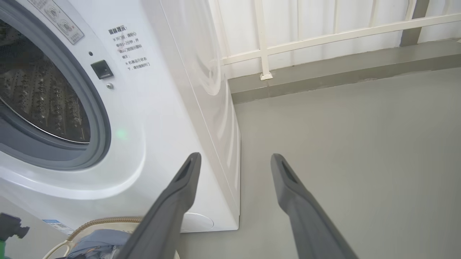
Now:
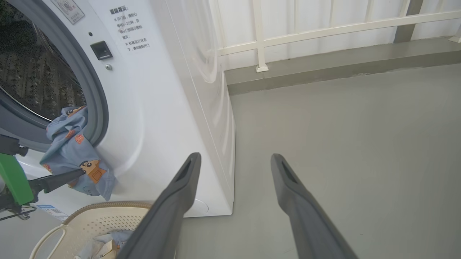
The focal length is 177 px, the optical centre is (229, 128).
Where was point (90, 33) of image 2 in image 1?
[90, 53]
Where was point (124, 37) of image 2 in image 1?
[123, 57]
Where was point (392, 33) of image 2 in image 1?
[398, 37]
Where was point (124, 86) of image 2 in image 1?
[125, 103]
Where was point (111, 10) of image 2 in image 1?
[110, 31]
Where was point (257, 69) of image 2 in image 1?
[261, 77]
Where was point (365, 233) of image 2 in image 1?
[379, 249]
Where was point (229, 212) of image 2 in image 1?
[236, 227]
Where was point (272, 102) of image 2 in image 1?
[277, 110]
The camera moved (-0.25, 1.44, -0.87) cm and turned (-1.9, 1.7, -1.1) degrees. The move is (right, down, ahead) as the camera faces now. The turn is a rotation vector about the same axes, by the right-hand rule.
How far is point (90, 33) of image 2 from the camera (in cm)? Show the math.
In image 1: (90, 53)
Lens distortion: too large to triangulate
Depth by eye ≈ 20.6 cm
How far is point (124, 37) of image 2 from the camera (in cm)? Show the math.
In image 1: (123, 57)
Lens distortion: small
Without the rotation = (123, 57) rotated by (1.9, -1.7, 1.1) degrees = (116, 47)
Shift in y = 47 − 37 = 10 px
Pixels from centre = 47 − 128 = -81 px
Depth = (focal length × move down − pixels from centre × move ahead) / shift = (177 × 1.44 − (-81) × (-0.87)) / 10 = (254.88 − 70.47) / 10 = 184.41 / 10 = 18.4 cm
